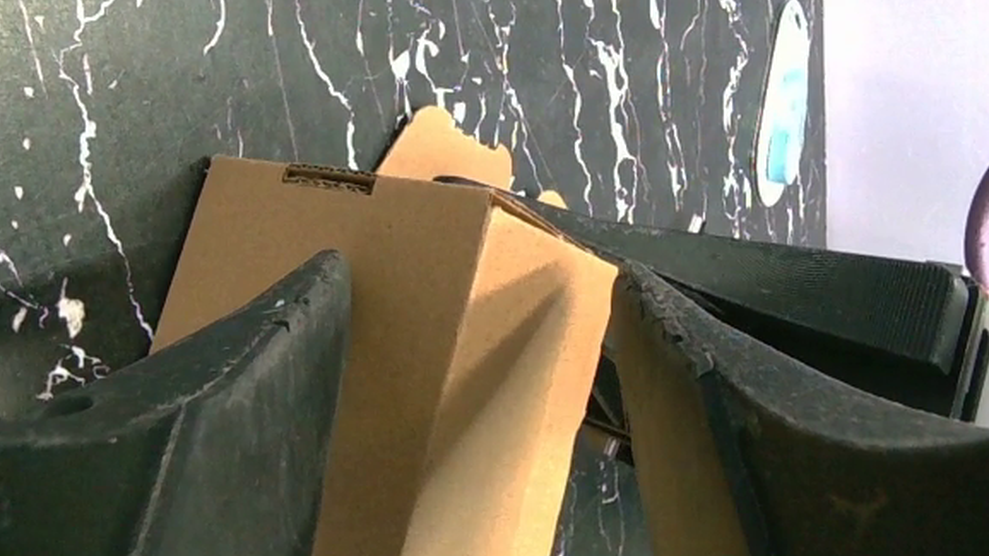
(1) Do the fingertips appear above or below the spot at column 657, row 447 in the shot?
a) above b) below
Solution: a) above
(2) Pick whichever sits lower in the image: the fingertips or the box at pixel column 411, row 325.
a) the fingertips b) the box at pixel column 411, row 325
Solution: b) the box at pixel column 411, row 325
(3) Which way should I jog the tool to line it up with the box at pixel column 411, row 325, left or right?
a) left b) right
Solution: a) left
